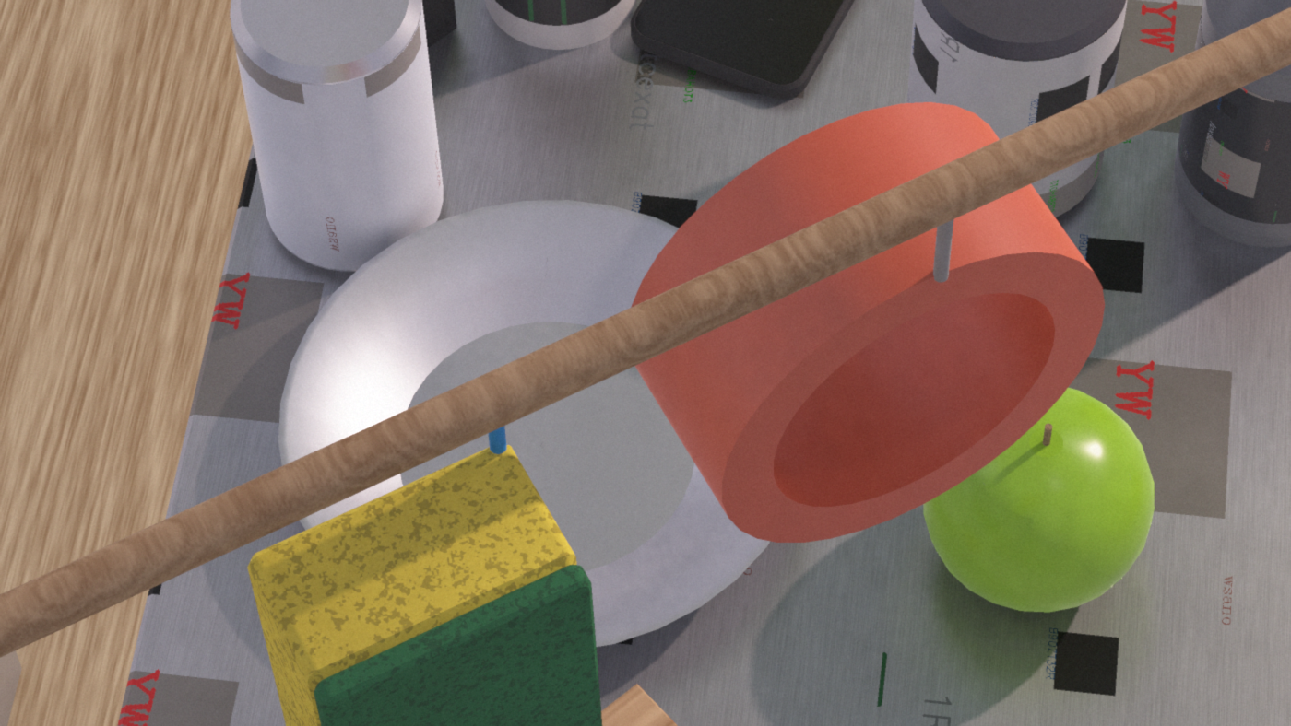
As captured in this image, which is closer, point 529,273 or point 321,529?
point 321,529

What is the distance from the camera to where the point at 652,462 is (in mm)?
1261

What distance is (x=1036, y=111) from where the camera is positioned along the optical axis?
1.252 m

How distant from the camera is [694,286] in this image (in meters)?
0.752

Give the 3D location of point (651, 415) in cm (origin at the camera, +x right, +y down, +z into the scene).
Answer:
(0.2, 1.9, 127.2)

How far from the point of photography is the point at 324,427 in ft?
4.122

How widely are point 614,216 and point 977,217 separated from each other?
0.493 meters

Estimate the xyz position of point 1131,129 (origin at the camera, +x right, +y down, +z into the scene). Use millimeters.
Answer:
(106, -51, 777)

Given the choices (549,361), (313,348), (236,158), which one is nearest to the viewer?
(549,361)

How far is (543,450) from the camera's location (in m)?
1.265

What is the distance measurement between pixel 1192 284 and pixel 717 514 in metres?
0.202

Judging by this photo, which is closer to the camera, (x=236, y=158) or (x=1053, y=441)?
(x=1053, y=441)

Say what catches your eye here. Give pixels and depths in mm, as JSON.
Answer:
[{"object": "can", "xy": [340, 122], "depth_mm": 1231}]

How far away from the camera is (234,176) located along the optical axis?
244.2 cm

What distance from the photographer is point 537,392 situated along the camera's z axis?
74.1 centimetres

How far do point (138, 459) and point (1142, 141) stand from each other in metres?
1.120

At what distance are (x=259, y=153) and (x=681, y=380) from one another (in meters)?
0.476

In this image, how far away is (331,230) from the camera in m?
1.286
